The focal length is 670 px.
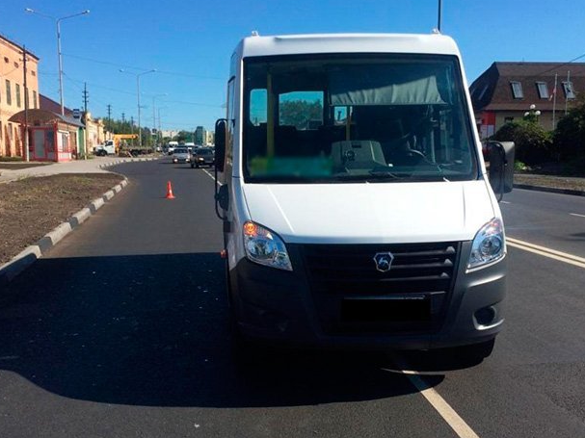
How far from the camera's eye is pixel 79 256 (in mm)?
9907

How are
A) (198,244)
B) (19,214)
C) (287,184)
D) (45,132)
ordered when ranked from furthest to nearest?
(45,132), (19,214), (198,244), (287,184)

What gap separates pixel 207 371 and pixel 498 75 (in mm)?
61845

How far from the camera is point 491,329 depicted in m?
4.45

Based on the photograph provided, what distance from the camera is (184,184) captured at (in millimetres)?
28237

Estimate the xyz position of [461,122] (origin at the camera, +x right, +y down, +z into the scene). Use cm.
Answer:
(132, -76, 538)

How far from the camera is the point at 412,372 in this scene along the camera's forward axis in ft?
16.1

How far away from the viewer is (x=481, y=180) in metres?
5.07

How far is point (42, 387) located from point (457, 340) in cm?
284

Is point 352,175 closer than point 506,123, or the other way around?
point 352,175

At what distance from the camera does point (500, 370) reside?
497 centimetres

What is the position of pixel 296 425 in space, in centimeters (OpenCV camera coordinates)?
(2, 124, 404)

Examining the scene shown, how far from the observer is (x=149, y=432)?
3913 mm

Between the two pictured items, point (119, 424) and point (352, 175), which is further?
point (352, 175)

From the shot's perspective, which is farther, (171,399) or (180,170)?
(180,170)

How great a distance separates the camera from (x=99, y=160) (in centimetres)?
6329

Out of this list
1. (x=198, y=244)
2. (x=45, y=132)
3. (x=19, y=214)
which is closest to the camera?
(x=198, y=244)

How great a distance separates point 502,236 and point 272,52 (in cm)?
228

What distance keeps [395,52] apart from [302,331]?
248 centimetres

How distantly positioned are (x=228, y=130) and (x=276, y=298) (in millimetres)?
2072

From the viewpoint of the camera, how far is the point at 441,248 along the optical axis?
421cm

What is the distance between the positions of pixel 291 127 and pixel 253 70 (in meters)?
0.54

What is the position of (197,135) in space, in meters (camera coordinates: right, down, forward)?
(-7.48, -6.56, 52.72)
